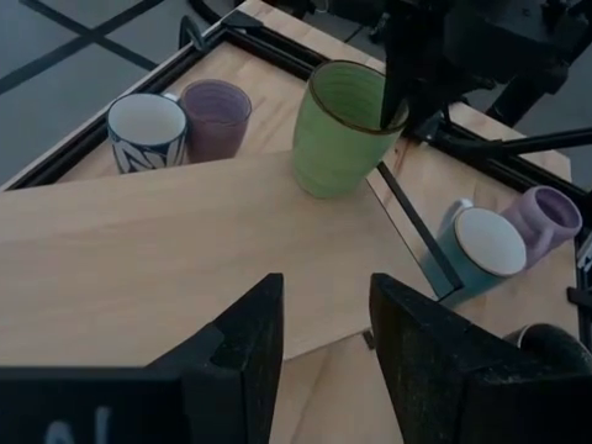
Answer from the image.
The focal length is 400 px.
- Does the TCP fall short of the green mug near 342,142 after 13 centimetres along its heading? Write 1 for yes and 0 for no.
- 1
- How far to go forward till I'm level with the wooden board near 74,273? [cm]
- ~16.0 centimetres
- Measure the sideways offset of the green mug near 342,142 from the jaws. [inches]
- 0.9 inches right
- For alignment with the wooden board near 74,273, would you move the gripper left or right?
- left
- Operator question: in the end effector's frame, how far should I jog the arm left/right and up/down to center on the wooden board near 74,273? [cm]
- 17.2 centimetres left and 7.5 centimetres down
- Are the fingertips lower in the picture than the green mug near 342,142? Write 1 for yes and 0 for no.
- 1
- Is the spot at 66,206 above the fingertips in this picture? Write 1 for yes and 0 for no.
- 1
